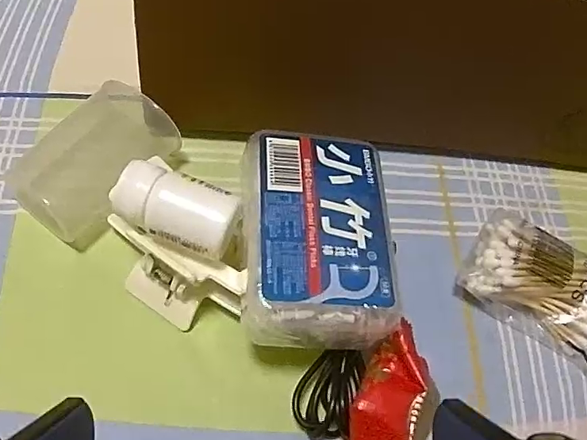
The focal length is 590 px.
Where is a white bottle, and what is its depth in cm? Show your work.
Location: (179, 200)
Edge pixels: (118, 179), (234, 234)
Span in the image = sqrt((234 - 118)^2 + (234 - 179)^2) = 128 px
Physical span: about 5.1 cm
Depth = focal length * physical span / span in the image = 590 * 5.1 / 128 = 23.5 cm
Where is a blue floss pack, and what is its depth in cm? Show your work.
Location: (321, 234)
Edge pixels: (244, 240), (391, 240)
Span in the image = 391 - 244 = 147 px
Physical span: about 5.5 cm
Depth = focal length * physical span / span in the image = 590 * 5.5 / 147 = 22.1 cm
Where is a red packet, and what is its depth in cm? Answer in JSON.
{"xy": [390, 412], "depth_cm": 20.5}
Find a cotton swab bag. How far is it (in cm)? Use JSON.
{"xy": [538, 275], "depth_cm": 25.4}
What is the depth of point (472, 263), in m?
0.268
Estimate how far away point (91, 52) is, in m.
0.316
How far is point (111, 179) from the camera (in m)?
0.261
